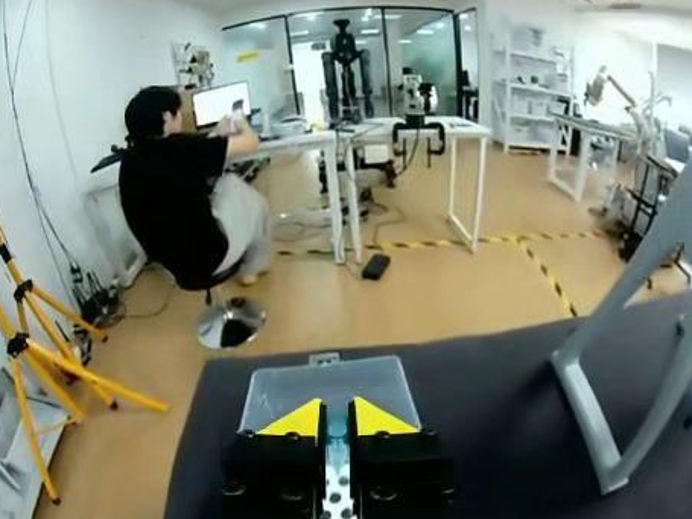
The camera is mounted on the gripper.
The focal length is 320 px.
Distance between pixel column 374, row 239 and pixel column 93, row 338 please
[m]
1.90 m
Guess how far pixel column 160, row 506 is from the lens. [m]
0.73 m
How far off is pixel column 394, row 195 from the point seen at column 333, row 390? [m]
2.56 m
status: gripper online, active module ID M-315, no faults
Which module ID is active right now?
The active module ID is M-315.
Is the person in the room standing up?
No, they're sitting.
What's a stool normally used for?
Sitting on.
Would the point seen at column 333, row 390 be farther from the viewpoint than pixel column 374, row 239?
no
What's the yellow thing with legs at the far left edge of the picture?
A tripod.
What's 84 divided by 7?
12
